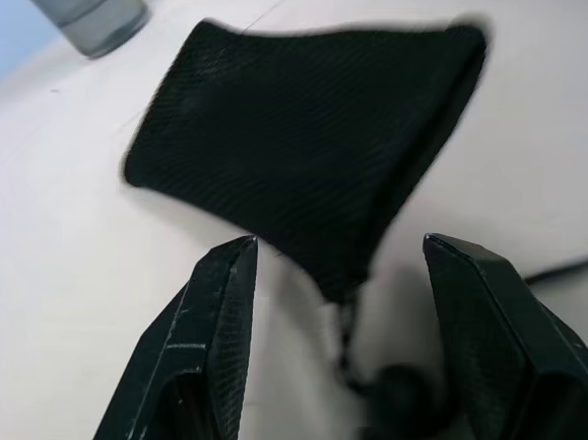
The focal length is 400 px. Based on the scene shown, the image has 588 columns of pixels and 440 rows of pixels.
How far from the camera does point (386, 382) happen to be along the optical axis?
0.09 m

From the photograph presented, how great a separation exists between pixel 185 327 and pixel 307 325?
1.72 inches

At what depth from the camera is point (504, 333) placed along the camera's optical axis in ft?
0.20

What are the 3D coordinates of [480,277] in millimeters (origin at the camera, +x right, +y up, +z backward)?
(33, -10, -69)

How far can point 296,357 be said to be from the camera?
0.327 ft

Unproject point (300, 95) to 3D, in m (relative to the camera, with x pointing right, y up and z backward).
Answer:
(0.002, 0.046, -0.148)

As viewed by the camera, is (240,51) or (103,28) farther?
(103,28)

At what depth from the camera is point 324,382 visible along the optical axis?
0.09 m

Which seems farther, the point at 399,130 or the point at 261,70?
the point at 261,70

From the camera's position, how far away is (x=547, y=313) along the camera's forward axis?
0.07m

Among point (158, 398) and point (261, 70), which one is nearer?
point (158, 398)

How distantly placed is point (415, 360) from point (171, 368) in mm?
55

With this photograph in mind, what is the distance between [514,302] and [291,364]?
0.180 feet

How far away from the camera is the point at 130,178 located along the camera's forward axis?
180 millimetres

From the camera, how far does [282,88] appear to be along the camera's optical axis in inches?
6.19

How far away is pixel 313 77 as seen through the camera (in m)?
0.15

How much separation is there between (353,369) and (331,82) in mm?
98

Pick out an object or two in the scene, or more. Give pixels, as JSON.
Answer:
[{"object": "pouch", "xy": [302, 145]}]
